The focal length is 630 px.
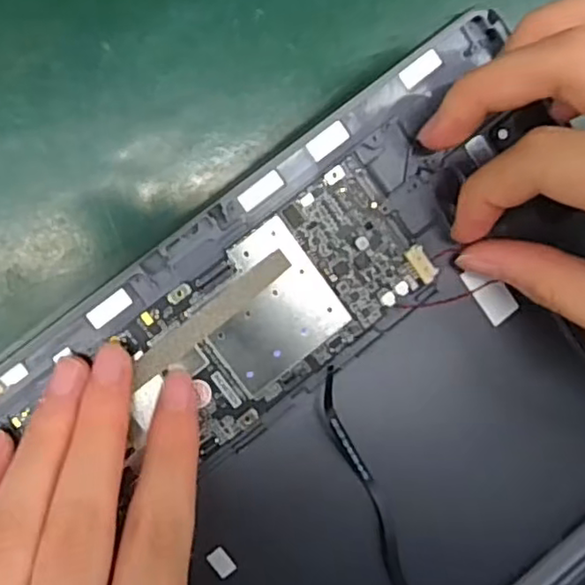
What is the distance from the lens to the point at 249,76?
20.5 centimetres

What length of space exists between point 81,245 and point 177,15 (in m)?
0.081

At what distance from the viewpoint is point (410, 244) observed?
0.196 metres

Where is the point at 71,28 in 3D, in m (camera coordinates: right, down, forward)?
(-0.070, -0.084, 0.189)

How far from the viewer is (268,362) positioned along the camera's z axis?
187 millimetres

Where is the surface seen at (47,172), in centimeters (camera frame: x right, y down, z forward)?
(-7.9, -3.8, 19.0)

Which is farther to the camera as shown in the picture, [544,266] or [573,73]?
[544,266]

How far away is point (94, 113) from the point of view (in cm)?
19.4

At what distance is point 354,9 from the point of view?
0.211 meters

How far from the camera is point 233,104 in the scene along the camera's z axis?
20.4 centimetres

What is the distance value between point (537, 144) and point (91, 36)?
0.440ft

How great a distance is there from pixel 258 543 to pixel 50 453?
0.082 metres

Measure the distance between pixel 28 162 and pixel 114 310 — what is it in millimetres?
57

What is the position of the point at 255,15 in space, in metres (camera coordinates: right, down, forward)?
(-0.013, -0.091, 0.203)

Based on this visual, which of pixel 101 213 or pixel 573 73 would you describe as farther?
pixel 101 213

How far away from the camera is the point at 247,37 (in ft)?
0.667

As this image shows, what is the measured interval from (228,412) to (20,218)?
0.089 metres

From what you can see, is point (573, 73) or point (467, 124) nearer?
point (573, 73)

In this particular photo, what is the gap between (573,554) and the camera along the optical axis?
223 millimetres

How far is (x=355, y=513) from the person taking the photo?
209 millimetres
